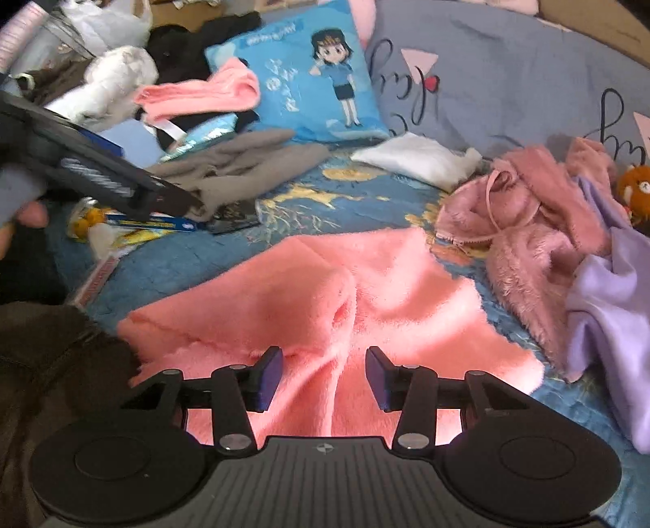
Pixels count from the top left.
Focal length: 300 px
Input: Of the surface at (x=126, y=174) and the surface at (x=122, y=124), is the latter farther from the camera?
Output: yes
Input: Of the surface at (x=534, y=366) and the surface at (x=542, y=453), is the latter farther from the camera?
Output: no
Input: Of the surface at (x=104, y=87) and the surface at (x=131, y=444), is the latter farther from the camera?
Output: no
